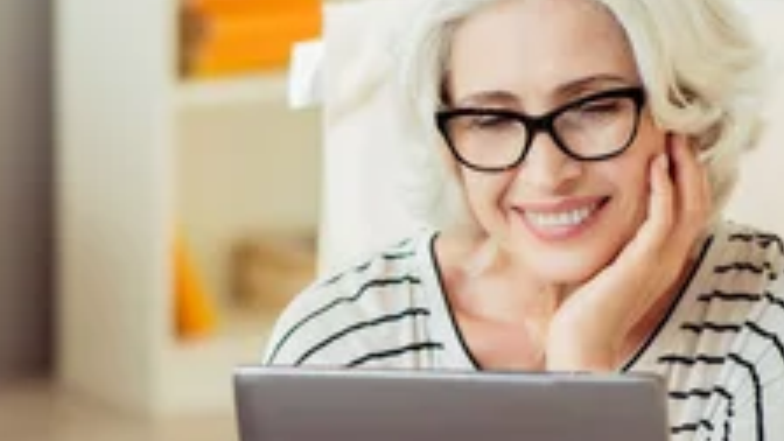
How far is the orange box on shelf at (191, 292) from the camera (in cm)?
504.3
